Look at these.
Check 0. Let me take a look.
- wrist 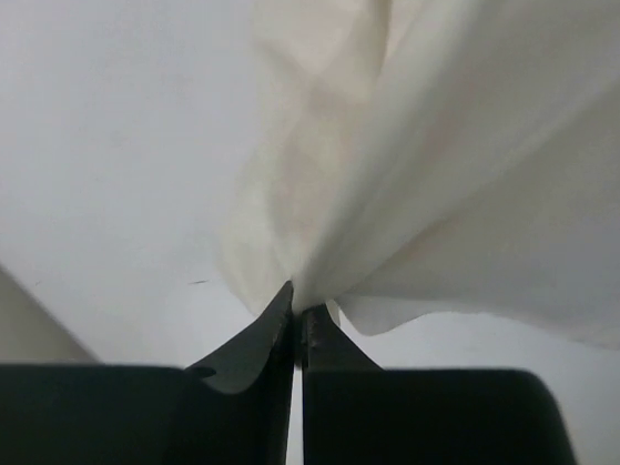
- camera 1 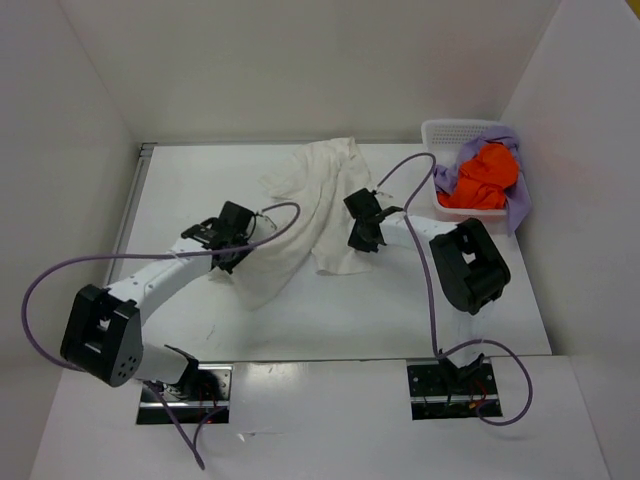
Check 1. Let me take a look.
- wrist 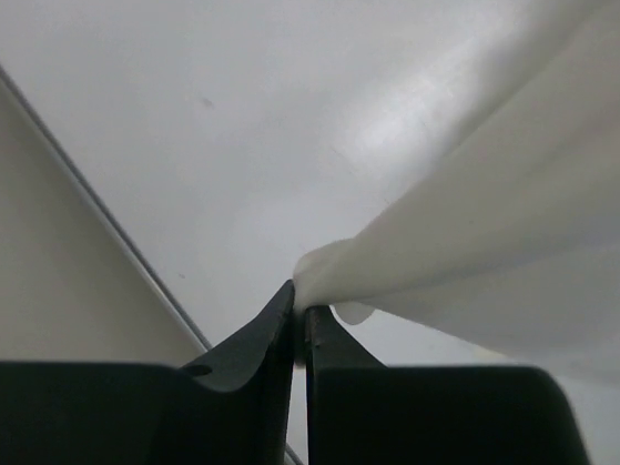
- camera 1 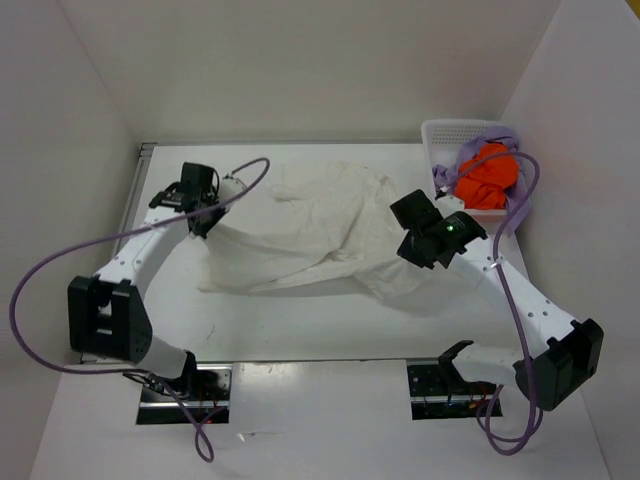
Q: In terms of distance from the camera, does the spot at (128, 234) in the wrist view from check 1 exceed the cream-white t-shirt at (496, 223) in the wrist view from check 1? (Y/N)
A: Y
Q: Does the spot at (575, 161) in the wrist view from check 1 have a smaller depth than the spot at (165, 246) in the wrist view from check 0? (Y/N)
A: Y
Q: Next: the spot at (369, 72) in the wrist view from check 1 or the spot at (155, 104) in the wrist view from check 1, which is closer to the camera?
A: spot at (369, 72) in the wrist view from check 1
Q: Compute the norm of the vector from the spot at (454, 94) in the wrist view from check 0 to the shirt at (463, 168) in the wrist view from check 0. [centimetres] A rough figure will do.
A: 3
